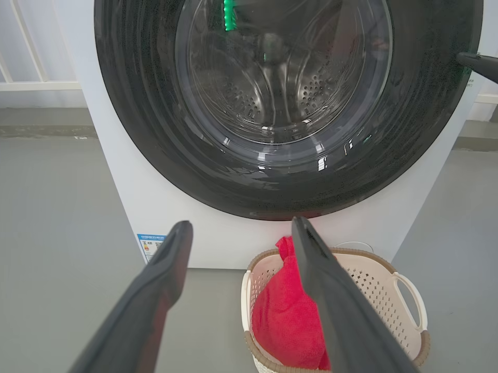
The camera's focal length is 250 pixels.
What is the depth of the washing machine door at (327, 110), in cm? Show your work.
Real size ~ 43.4 cm
Opposite edges: (115, 110), (454, 110)
Size in the image = 454 - 115 = 339 px
Depth = focal length * real size / size in the image = 250 * 43.4 / 339 = 32.0 cm
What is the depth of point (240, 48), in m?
0.336
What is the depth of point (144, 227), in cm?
49.3
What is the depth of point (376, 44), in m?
0.306
